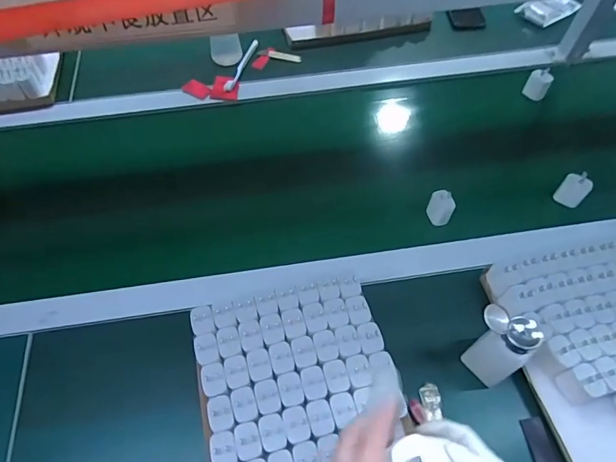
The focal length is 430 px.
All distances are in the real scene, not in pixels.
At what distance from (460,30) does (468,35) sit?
22 millimetres

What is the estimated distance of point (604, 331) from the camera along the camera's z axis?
0.578m

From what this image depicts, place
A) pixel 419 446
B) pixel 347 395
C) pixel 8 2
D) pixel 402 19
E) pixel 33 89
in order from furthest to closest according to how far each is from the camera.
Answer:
1. pixel 402 19
2. pixel 33 89
3. pixel 347 395
4. pixel 419 446
5. pixel 8 2

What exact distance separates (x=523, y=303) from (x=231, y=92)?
677 millimetres

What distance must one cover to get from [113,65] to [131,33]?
27.20 inches

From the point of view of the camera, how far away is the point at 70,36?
1.099 feet

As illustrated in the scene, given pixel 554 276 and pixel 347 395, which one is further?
pixel 554 276

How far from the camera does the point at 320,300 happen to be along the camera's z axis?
0.606 meters

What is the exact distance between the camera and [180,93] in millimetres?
926

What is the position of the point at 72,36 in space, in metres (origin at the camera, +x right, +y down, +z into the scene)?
(-0.187, -0.154, 0.335)

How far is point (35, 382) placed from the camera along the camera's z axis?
2.013 ft

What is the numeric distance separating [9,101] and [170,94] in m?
0.337

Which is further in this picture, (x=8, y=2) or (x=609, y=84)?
(x=609, y=84)

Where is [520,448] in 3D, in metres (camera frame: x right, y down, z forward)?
(0.272, 0.280, 0.568)

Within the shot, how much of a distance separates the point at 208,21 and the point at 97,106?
0.677 metres

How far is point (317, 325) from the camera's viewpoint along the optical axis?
1.931 ft

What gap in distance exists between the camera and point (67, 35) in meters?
0.335

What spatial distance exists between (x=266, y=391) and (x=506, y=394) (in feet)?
1.081

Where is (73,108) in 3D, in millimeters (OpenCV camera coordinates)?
(-497, -259, 897)

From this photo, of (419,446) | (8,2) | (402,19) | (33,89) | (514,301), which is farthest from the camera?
(402,19)

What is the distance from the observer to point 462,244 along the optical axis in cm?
65.7

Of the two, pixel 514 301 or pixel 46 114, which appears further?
pixel 46 114

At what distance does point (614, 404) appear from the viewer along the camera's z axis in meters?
0.572
